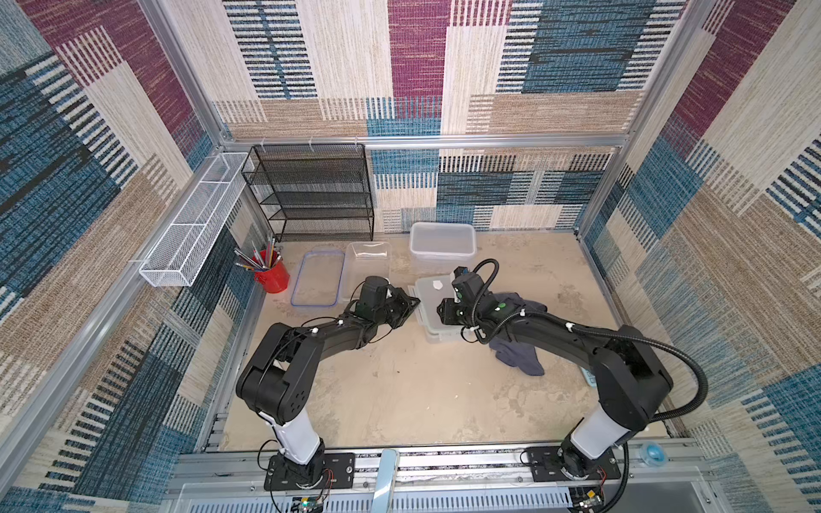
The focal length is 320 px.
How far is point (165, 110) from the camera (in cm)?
74.9
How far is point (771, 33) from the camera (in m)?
0.59
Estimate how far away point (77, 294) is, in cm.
54.5
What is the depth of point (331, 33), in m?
0.75
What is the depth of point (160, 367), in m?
0.72
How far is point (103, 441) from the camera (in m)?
0.59
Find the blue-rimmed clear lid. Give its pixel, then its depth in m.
(317, 284), 1.115 m
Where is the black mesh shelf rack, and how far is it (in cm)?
(307, 191), 111.2 cm
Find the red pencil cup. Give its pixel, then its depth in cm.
(275, 280), 103.0 cm
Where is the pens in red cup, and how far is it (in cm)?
(272, 254), 103.0 cm
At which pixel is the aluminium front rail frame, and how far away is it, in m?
(457, 478), 0.742 m
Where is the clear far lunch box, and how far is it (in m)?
(436, 246), 1.051 m
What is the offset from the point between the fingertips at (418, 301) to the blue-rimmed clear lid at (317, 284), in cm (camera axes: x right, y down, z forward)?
-34.6, -3.8, 17.9
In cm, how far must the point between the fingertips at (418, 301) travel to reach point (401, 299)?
10.8
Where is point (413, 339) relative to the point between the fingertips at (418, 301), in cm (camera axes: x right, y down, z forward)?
-1.6, 11.8, 3.2
